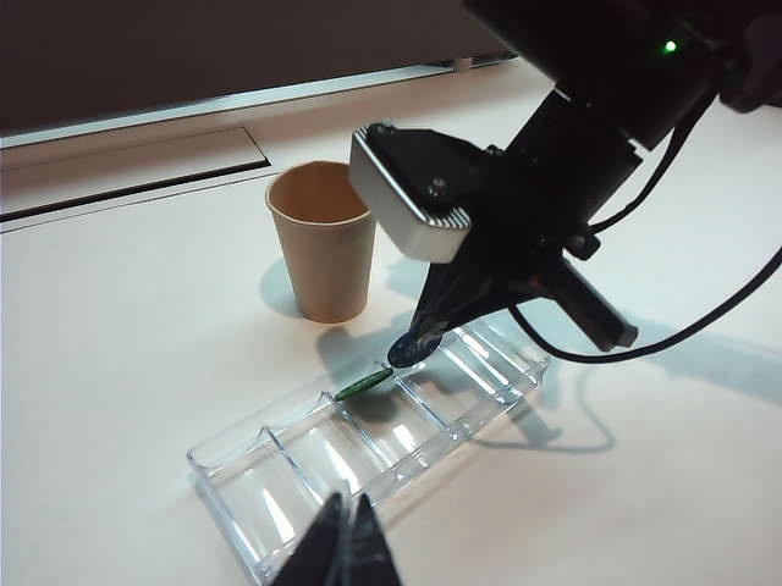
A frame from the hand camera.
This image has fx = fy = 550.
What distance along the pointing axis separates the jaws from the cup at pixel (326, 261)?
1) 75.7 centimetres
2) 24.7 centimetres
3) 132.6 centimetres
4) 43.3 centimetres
2)
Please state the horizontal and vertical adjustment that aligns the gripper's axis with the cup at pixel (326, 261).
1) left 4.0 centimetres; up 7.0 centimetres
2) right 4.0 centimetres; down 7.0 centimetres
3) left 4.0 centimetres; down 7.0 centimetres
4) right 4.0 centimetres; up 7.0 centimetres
3)
